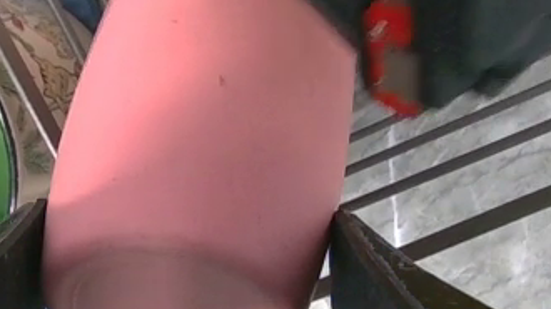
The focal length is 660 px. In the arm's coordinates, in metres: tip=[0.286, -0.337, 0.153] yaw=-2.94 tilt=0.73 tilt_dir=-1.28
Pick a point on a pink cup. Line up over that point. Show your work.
Pink cup: at (196, 189)
Where the gripper would land: (195, 222)
Offset right in the picture ≈ 0.004 m
Offset up in the picture ≈ 0.014 m
Picture right, in the arm's axes = (cos(yaw), sin(yaw)) = (cos(-2.94), sin(-2.94)) = (-0.980, -0.200)
Picture up, in the arm's axes = (-sin(yaw), cos(yaw)) = (0.200, -0.980)
Move = offset right × picture right + offset up × picture up = 0.004 × (-0.980, -0.200) + 0.014 × (0.200, -0.980) = (-0.001, -0.015) m
Goal = tip + move = (0.286, -0.337) + (-0.001, -0.015) = (0.285, -0.352) m
Length of the move = √((-0.001)² + (-0.015)²) = 0.015 m
Lined up already (within 0.02 m)? 0.015 < 0.02, so yes
